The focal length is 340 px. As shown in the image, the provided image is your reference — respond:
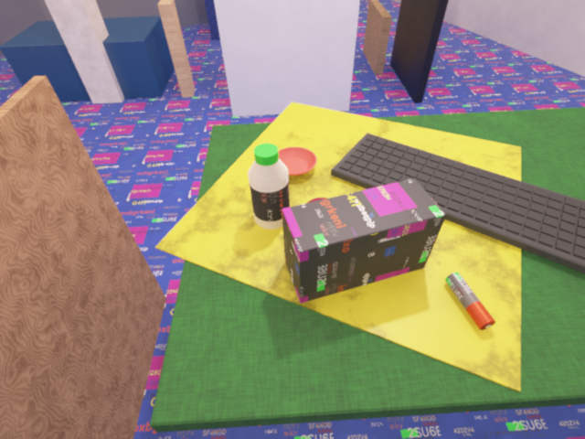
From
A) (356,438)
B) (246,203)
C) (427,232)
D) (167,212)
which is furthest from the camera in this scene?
(167,212)

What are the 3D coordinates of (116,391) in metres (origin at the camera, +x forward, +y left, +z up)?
(0.790, 0.406, -0.397)

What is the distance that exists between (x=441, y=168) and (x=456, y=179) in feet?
0.103

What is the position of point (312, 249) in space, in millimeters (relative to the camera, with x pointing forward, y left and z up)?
(331, -19, -29)

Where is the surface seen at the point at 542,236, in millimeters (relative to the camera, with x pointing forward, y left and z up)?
(435, -318, -22)

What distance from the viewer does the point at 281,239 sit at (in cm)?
46.6

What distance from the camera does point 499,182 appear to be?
0.512m

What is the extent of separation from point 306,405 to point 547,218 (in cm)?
39.6

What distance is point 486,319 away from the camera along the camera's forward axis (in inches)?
14.08

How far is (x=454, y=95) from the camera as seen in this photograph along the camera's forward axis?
2075 mm

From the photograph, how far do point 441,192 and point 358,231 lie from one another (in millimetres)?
222

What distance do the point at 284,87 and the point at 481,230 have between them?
5.245 feet

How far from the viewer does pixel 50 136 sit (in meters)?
0.612

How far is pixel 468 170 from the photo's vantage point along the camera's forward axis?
0.532m

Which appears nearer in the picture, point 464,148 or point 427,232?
point 427,232

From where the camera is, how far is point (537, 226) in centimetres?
44.8

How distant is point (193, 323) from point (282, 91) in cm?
169.2

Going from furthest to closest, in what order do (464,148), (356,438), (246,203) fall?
(356,438)
(464,148)
(246,203)

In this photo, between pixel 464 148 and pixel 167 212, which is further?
pixel 167 212

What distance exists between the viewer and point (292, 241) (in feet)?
1.165

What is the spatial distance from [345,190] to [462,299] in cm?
22.9

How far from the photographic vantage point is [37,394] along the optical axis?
54.8cm
